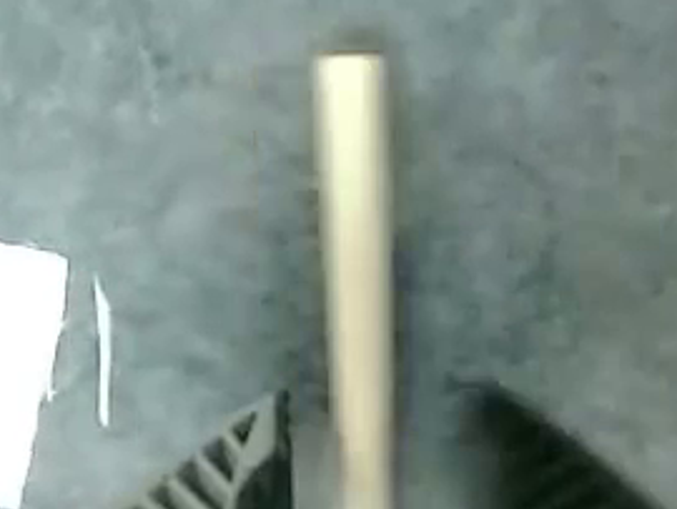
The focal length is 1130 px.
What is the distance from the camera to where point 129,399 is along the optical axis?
0.396 feet

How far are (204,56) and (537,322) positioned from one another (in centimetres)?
4.4

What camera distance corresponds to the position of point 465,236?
0.381 feet

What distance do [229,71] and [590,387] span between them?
0.051 meters

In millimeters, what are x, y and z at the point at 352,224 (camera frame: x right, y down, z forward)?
(1, -3, 113)

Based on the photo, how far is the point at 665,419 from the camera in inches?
4.80

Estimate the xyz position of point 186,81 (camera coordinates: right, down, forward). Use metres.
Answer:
(-0.015, -0.017, 0.111)

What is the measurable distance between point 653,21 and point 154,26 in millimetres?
49

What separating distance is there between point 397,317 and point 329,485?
0.81 inches

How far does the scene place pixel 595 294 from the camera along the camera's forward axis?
0.118m

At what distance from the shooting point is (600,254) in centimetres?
11.7

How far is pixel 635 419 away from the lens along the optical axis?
0.400 ft

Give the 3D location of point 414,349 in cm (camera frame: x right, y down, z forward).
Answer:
(0.8, 1.0, 11.9)

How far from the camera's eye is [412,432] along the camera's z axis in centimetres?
12.2

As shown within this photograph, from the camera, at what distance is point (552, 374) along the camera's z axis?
120 mm

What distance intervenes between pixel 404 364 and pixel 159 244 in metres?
0.029

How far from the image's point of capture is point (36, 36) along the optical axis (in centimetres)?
11.0
